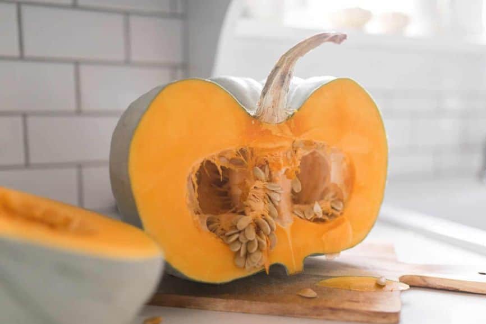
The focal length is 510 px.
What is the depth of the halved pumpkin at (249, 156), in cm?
50.9
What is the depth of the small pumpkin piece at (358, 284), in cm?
50.9
